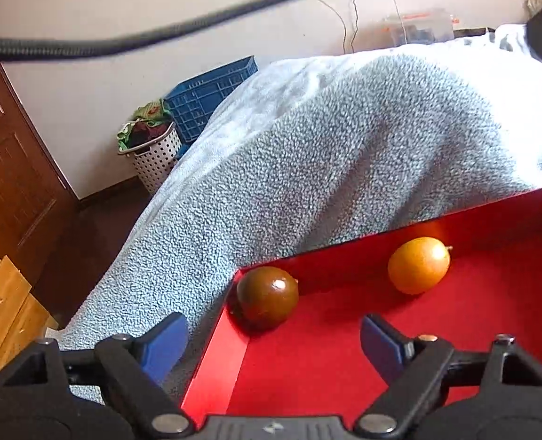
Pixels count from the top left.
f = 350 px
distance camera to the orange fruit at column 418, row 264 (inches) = 7.5
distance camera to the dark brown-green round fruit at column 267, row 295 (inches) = 8.7
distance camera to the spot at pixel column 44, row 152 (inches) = 82.2
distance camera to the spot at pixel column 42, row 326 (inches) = 49.4
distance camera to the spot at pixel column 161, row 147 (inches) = 65.3
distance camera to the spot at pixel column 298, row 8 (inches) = 62.7
